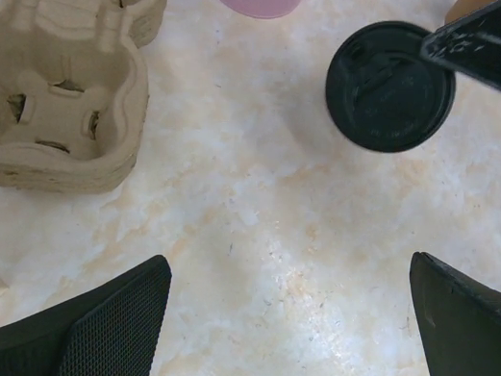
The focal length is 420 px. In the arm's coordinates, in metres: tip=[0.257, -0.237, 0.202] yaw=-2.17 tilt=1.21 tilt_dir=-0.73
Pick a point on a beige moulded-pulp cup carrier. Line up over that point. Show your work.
Beige moulded-pulp cup carrier: at (38, 94)
Going straight down, the gripper lands at: (210, 306)
Gap right in the image ≈ -0.130 m
Gap up in the image ≈ 0.128 m
Image right, in the arm's axes = (cos(yaw), sin(yaw)) = (cos(-2.17), sin(-2.17)) = (-0.564, -0.826)
Image up, in the arm's axes = (-sin(yaw), cos(yaw)) = (0.826, -0.564)
Move = gap right × image right + gap up × image up = -0.130 × (-0.564, -0.826) + 0.128 × (0.826, -0.564) = (0.179, 0.035) m
Goal = tip + move = (0.257, -0.237) + (0.179, 0.035) = (0.436, -0.202) m
Distance to move = √(0.179² + 0.035²) = 0.182 m
Lined up to begin with (within 0.02 m)? 0.182 ≥ 0.02, so no
